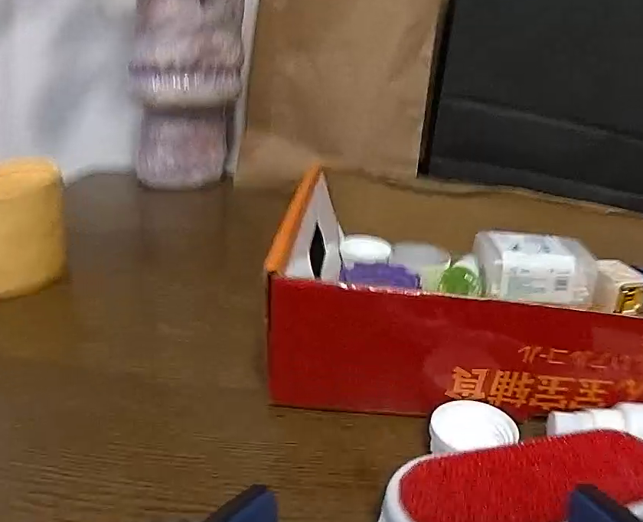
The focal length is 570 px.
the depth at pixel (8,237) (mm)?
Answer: 365 mm
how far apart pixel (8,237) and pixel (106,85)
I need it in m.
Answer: 0.42 m
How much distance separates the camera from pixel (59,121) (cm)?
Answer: 74 cm
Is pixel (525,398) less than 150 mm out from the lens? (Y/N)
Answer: N
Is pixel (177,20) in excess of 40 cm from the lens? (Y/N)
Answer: Y
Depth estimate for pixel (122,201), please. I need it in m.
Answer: 0.58 m
